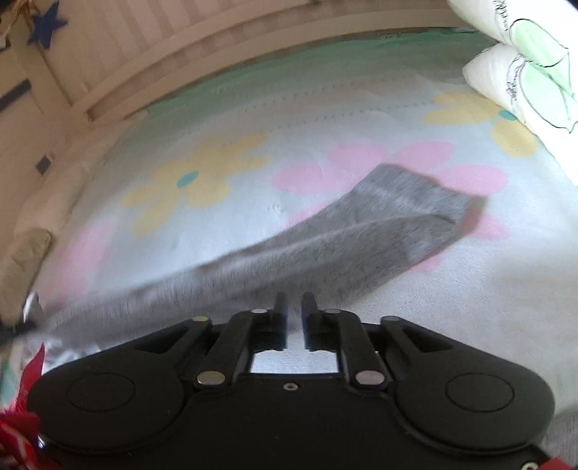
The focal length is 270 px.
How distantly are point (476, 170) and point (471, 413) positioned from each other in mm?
330

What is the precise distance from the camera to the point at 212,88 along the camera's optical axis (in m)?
0.759

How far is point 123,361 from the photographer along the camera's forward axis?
0.056m

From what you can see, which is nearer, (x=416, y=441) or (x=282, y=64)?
(x=416, y=441)

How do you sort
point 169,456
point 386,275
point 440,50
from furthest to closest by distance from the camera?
point 440,50 > point 386,275 > point 169,456

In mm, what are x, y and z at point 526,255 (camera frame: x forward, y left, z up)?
(196, -233, -13)

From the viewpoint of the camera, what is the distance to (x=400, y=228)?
0.246 m

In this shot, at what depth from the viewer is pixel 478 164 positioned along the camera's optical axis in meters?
0.280

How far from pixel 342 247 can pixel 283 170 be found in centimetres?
18.7

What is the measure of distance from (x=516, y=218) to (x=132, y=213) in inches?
24.34

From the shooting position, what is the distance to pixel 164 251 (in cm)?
36.4

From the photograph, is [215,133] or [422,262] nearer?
[422,262]

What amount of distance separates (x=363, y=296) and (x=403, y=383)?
17.2cm

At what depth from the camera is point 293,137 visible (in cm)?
42.9

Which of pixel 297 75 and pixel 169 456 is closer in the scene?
pixel 169 456

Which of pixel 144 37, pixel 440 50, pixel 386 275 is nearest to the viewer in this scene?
pixel 386 275

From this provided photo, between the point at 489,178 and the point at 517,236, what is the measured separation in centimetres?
9.1

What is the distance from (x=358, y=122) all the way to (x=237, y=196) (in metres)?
0.228

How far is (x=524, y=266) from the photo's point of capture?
0.626 feet

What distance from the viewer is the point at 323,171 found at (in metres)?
0.354

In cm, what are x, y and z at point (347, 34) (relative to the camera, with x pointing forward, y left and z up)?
(65.6, -17.0, 65.3)

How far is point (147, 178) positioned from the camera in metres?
0.532

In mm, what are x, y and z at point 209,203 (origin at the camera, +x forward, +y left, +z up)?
(393, 127, 58)
